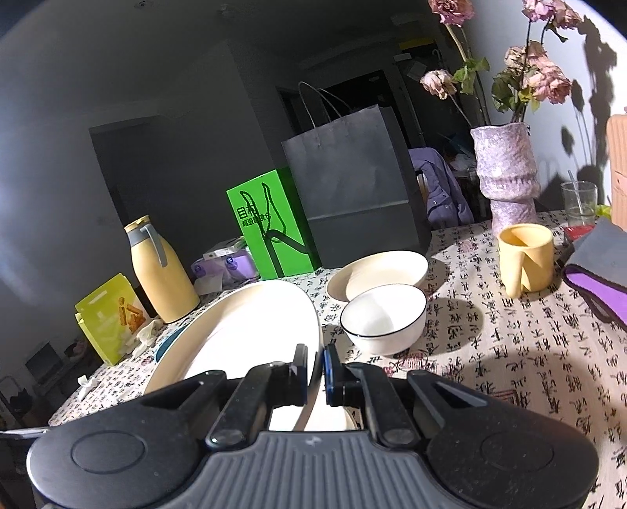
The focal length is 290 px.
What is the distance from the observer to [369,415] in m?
0.07

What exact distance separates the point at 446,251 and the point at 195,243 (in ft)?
11.24

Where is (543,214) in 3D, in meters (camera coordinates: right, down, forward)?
(0.574, -0.170, 0.550)

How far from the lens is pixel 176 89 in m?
2.61

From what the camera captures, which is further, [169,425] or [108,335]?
[108,335]

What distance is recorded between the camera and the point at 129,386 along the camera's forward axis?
519 mm

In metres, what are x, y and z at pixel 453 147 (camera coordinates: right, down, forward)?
(1.173, -1.143, 2.073)

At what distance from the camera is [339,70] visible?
11.748 ft

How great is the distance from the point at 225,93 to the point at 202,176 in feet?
3.30

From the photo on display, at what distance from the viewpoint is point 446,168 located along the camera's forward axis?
1125 mm

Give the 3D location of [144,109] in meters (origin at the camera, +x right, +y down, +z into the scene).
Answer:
(-2.170, -2.204, 2.750)

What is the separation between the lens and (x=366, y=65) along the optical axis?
3.44m

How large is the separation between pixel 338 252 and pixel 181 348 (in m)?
0.50

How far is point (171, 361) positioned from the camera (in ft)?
0.72

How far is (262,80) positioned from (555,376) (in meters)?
3.68

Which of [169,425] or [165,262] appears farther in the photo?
[165,262]

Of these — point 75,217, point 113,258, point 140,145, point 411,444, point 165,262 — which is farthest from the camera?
point 140,145

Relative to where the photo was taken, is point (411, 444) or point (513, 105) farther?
point (513, 105)

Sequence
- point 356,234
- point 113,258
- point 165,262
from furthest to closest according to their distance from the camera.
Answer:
point 113,258
point 165,262
point 356,234

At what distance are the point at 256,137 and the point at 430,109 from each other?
6.021 ft

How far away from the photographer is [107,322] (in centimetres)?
66.5

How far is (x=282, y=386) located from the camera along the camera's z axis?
0.10 m

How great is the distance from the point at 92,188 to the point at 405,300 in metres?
3.22
